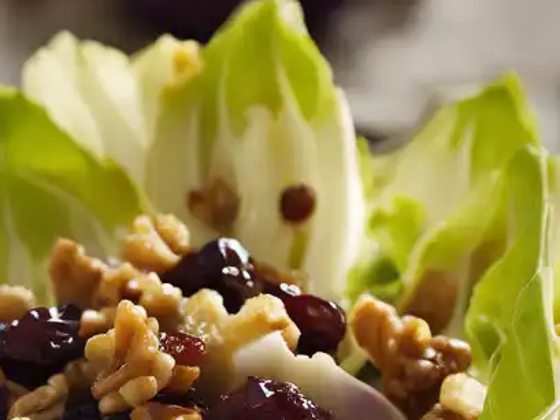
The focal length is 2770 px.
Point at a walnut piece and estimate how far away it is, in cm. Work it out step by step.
Location: (129, 360)
Opposite edges: (122, 411), (136, 304)
Size in the image = √((136 - 122)² + (411 - 304)²) = 108 px
Physical size ≈ 1.8 cm
Distance = focal length × physical size / size in the image = 2770 × 1.8 / 108 = 46.2 cm
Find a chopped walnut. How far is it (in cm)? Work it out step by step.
Location: (407, 353)
Opposite edges: (355, 304), (441, 386)
Size in the image = √((441 - 355)² + (386 - 304)²) = 119 px
Physical size ≈ 2.1 cm
Distance = focal length × physical size / size in the image = 2770 × 2.1 / 119 = 48.9 cm
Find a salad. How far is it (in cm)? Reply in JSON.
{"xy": [219, 394], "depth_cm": 47.7}
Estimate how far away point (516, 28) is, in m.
0.72
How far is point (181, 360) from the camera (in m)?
0.47
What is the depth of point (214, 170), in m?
0.53
